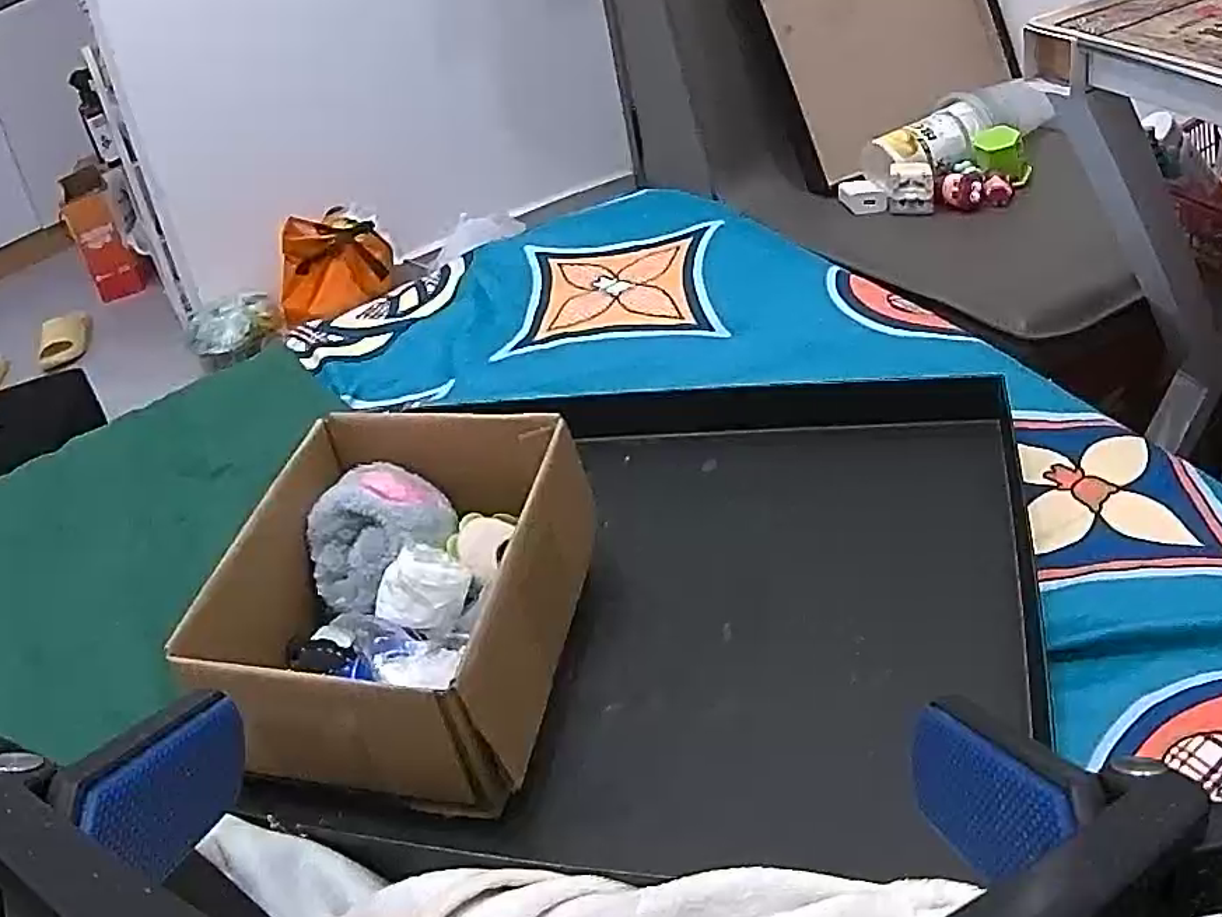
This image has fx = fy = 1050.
Prompt: Nearer to camera: the black tray, or the cardboard box at <457, 748>?
(A) the cardboard box
(B) the black tray
Response: (A) the cardboard box

Prompt: narrower than 30 centimeters, the cardboard box at <457, 748>?
(A) No
(B) Yes
Response: (B) Yes

